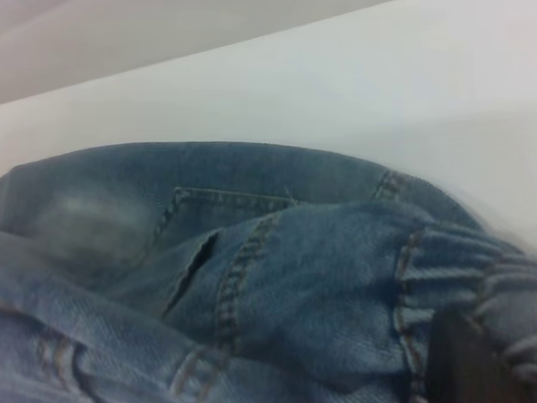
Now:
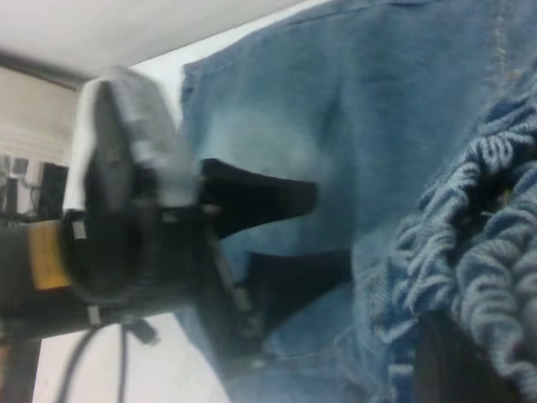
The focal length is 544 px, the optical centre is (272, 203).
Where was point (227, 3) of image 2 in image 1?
[22, 72]
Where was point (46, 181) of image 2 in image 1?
out of view
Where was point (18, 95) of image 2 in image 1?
out of view
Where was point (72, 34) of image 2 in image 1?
out of view
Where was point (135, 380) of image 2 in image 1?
out of view
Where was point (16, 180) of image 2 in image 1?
out of view
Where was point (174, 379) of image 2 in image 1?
out of view
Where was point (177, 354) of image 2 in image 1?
out of view
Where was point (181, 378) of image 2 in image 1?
out of view
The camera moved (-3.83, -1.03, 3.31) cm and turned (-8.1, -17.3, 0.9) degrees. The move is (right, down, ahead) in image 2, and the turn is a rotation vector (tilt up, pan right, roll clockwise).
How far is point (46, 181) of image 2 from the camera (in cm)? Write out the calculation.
Same point in image 1: out of view, so can't triangulate
Depth ≈ 165.1 cm
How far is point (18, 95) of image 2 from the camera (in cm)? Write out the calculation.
Same point in image 1: out of view, so can't triangulate
Depth ≈ 91.0 cm
